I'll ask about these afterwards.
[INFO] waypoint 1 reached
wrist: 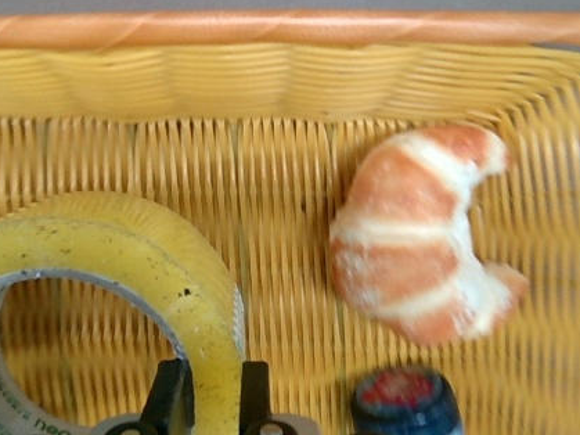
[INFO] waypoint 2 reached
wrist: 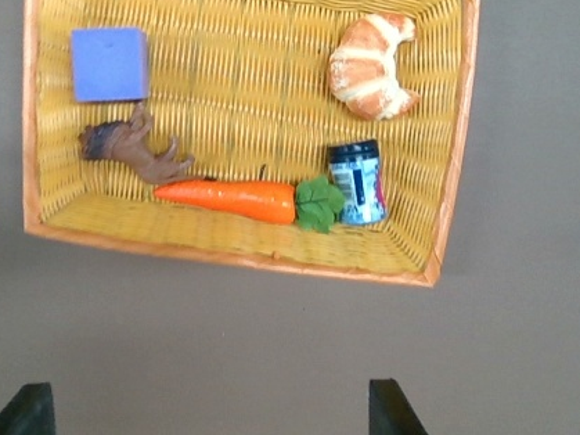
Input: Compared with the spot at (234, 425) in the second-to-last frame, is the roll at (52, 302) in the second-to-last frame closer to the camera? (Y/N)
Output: N
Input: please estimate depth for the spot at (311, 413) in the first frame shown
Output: 0.279m
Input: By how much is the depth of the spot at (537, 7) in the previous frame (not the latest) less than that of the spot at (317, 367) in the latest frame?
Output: 0.337m
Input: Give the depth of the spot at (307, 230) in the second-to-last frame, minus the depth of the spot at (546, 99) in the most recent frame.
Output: -0.289m
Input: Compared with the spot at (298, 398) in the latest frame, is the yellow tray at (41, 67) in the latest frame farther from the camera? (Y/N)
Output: N
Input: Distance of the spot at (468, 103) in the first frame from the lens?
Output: 0.232m
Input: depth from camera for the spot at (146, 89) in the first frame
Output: 0.208m
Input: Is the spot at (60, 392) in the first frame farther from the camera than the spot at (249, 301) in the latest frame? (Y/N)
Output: N
